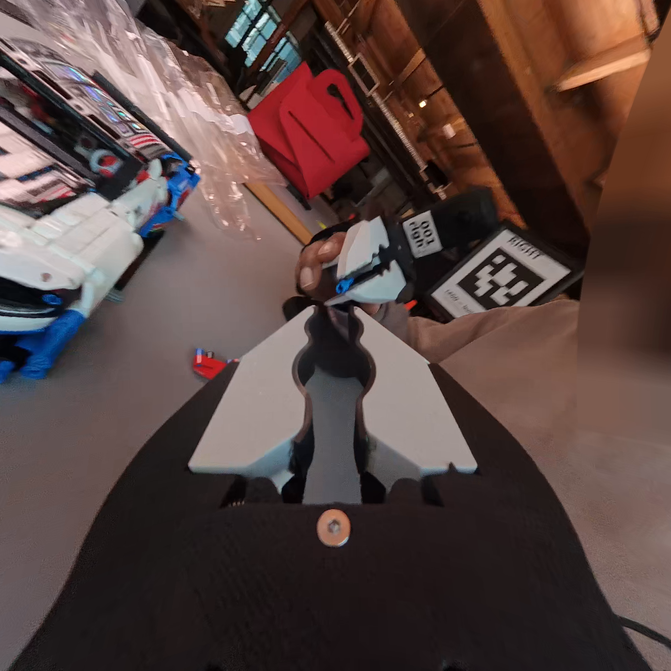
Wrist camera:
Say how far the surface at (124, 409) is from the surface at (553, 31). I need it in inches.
My estimate is 184.9 in.
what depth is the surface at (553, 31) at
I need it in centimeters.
I'd estimate 283.1 cm.
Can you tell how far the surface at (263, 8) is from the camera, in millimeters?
3551 mm from the camera.
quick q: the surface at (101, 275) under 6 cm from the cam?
No.
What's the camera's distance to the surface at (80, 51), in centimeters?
Around 34.8 cm.
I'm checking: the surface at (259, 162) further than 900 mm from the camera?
No.
